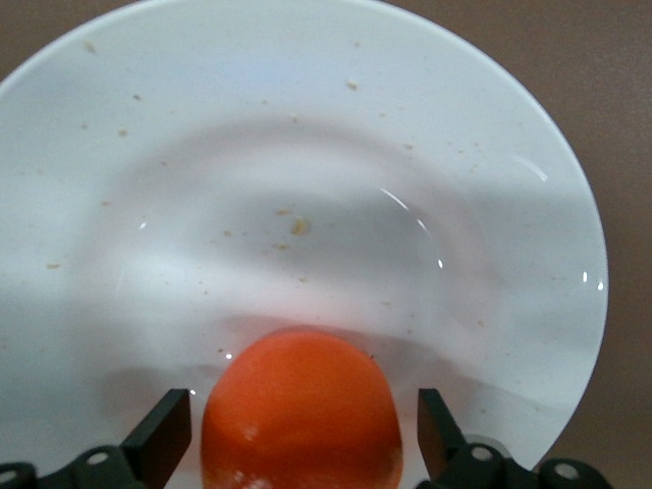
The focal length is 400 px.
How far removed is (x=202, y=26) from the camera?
0.11 meters

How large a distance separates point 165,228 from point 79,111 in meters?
0.05

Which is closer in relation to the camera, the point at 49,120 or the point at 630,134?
the point at 49,120

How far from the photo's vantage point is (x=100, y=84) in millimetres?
114

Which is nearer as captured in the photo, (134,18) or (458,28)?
(134,18)

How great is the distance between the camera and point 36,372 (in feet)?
0.48

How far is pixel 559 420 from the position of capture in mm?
147

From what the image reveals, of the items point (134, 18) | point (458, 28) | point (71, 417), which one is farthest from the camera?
point (71, 417)

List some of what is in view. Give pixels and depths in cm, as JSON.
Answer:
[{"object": "orange", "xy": [301, 409], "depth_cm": 12.5}]

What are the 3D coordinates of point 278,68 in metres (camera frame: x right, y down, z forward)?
(-0.015, -0.055, 0.120)

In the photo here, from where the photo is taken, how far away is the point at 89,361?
0.15 m

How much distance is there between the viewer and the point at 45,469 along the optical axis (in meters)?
0.15

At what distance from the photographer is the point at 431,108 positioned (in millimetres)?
122

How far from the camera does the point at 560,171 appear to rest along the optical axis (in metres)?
0.12

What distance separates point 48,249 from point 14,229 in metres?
0.01

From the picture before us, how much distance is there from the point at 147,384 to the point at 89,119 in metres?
0.10

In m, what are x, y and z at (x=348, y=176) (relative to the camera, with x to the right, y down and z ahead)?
(0.007, -0.026, 0.140)

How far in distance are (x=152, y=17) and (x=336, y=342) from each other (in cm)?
11.8
